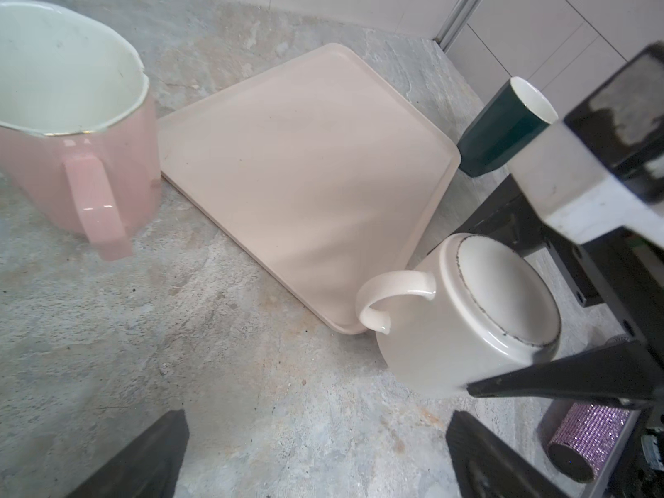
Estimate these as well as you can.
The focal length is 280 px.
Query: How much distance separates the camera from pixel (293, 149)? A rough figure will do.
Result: About 13 inches.
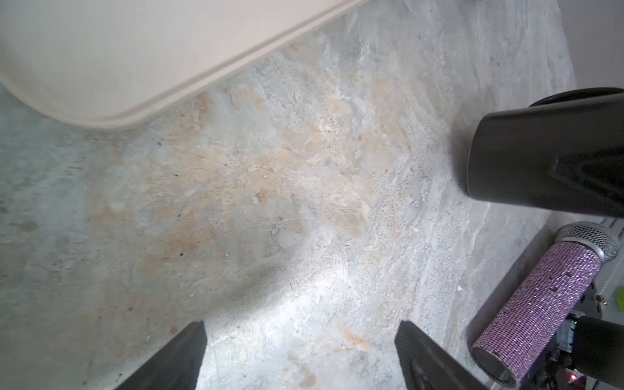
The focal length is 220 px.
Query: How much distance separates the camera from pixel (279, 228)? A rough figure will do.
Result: About 6 inches.
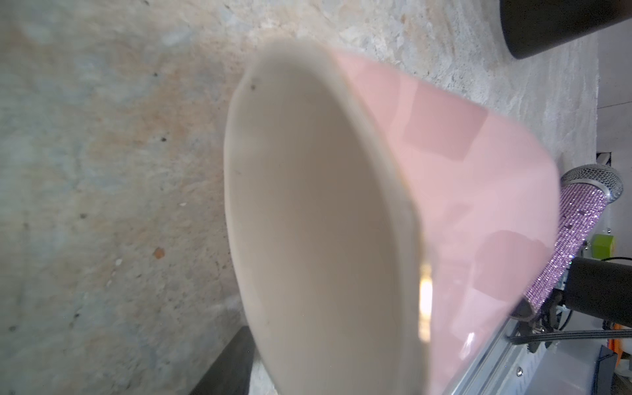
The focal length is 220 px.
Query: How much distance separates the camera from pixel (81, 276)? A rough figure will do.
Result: About 3 inches.
